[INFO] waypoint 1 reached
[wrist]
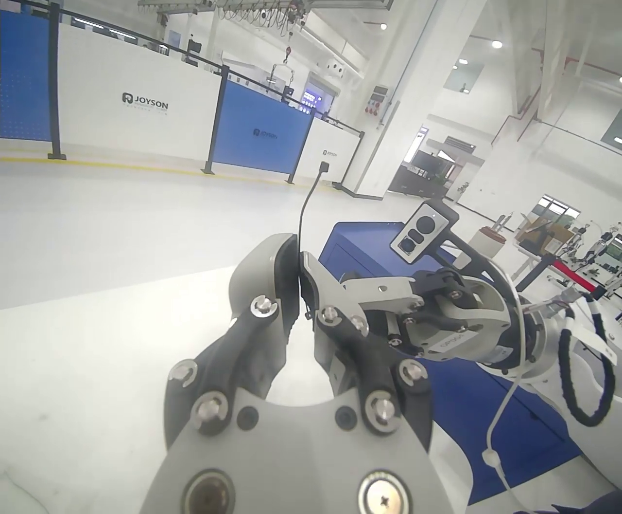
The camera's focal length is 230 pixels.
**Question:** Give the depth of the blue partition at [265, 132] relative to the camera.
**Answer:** 3.1 m

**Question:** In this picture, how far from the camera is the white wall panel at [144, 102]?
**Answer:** 2.2 m

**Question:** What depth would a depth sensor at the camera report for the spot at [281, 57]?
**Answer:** 4.4 m

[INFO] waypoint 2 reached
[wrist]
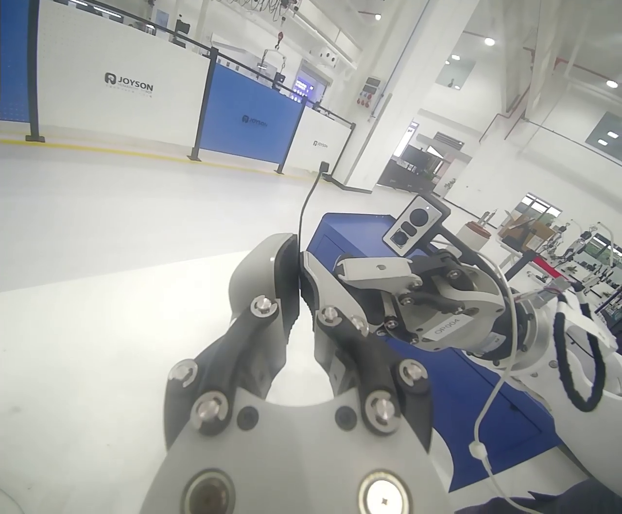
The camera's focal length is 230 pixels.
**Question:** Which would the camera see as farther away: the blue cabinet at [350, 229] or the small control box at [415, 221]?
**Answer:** the blue cabinet

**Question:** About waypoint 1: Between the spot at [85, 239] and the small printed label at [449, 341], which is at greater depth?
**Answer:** the spot at [85, 239]

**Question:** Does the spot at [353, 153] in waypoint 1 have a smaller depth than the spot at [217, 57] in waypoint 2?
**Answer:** no

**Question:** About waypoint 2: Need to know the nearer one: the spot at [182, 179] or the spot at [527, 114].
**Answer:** the spot at [182, 179]

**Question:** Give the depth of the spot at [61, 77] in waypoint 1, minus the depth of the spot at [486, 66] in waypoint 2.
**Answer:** -3.1 m

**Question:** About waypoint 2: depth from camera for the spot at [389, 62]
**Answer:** 3.6 m

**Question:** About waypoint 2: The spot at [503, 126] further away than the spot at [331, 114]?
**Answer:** yes

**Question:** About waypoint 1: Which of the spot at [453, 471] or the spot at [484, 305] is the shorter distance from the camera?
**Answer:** the spot at [484, 305]

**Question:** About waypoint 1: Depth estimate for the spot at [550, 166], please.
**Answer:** 4.7 m

